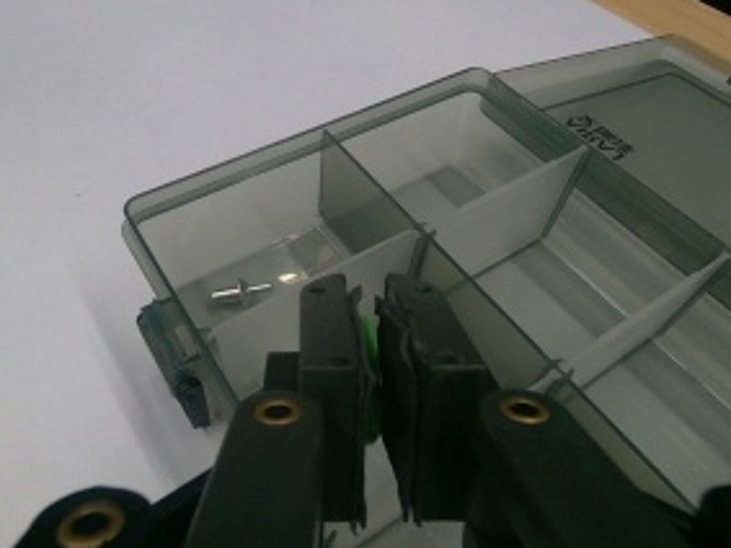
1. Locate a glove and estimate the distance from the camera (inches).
I don't see a glove.
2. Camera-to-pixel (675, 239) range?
6.5 in
